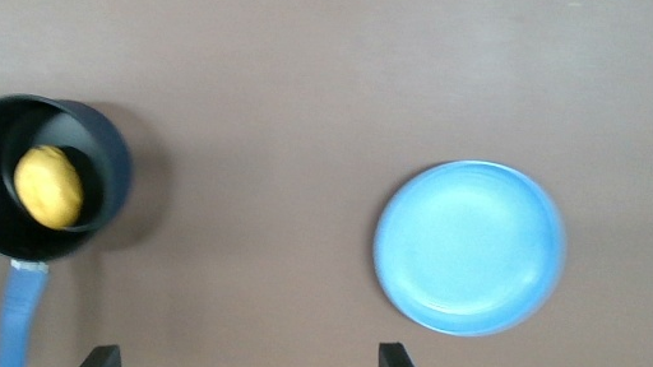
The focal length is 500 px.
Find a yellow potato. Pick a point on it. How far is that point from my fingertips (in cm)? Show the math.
Where the fingertips would meet: pixel (249, 356), depth ~ 16.4 cm
Yellow potato: pixel (45, 177), depth ~ 52.3 cm
Forward = object depth - fingertip depth = 52.3 - 16.4 = 35.9 cm
Right of the fingertips ~ -24.2 cm
Down from the fingertips ~ -5.9 cm
Distance = sqrt(forward**2 + right**2 + down**2) = sqrt(35.9**2 + (-24.2)**2 + (-5.9)**2) = 43.7 cm
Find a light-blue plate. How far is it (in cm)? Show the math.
Pixel: (471, 237)
Edges: (374, 248), (564, 248)
Span in pixels = 564 - 374 = 190 px
Actual span ~ 20.2 cm
Depth = focal length * actual span / span in pixels = 500 * 20.2 / 190 = 53.2 cm
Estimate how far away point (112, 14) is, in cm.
54.1
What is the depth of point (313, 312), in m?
0.581
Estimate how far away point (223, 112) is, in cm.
55.1
